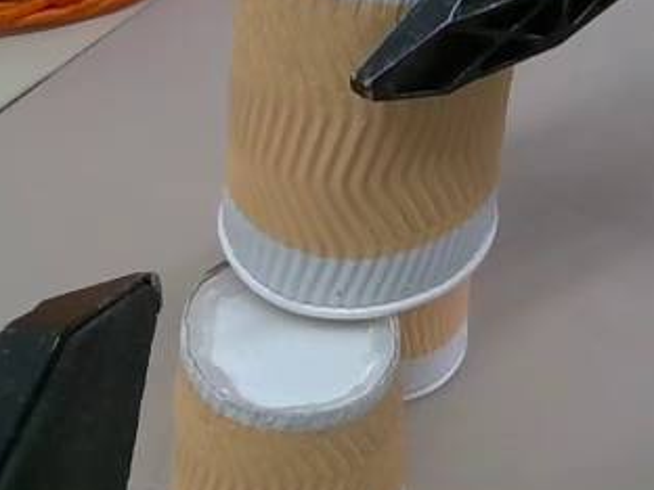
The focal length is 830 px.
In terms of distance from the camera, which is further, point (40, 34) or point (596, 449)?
point (40, 34)

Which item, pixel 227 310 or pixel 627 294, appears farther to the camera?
pixel 627 294

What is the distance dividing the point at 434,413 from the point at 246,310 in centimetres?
10.3

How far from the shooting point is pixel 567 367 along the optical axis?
0.924ft

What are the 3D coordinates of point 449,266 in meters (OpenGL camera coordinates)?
(0.028, -0.005, -0.189)

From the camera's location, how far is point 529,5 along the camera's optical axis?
0.141 m

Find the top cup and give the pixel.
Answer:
(363, 103)

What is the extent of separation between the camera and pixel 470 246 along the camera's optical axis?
7.54 inches

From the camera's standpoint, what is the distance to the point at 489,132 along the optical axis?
0.577ft

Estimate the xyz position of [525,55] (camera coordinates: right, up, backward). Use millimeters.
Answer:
(37, 35, -152)

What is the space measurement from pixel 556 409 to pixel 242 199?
14.3cm

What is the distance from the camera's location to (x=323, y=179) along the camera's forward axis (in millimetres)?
168

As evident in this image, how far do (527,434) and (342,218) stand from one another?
0.127 metres

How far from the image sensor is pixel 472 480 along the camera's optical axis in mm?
250

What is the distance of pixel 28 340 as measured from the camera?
7.6 centimetres

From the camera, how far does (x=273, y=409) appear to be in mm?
173

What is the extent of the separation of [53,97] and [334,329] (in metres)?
0.250

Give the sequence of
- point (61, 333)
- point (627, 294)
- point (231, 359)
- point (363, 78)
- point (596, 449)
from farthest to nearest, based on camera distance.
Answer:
1. point (627, 294)
2. point (596, 449)
3. point (231, 359)
4. point (363, 78)
5. point (61, 333)
